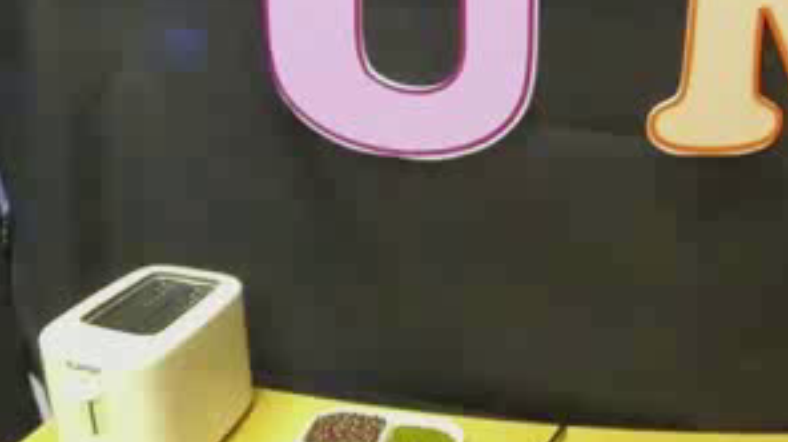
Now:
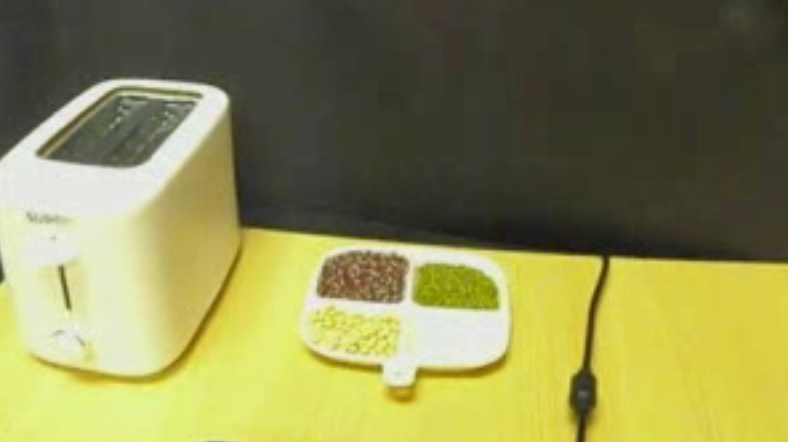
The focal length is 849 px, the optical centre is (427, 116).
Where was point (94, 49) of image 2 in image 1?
[141, 237]
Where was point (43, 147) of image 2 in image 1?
[88, 315]
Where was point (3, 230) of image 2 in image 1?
[51, 374]
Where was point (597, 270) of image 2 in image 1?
[550, 435]
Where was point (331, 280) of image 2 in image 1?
[317, 433]
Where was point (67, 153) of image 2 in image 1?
[108, 320]
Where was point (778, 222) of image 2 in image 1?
[721, 396]
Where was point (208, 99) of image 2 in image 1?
[224, 285]
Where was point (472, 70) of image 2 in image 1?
[441, 266]
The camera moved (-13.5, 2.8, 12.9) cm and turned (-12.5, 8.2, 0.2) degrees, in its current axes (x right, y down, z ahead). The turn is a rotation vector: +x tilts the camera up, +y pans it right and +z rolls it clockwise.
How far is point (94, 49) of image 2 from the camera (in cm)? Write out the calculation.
Match in image 1: (141, 237)
Lens distortion: too large to triangulate
Depth ≈ 70.1 cm
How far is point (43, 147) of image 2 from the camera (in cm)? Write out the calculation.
Match in image 1: (88, 315)
Lens distortion: too large to triangulate
Depth ≈ 53.1 cm
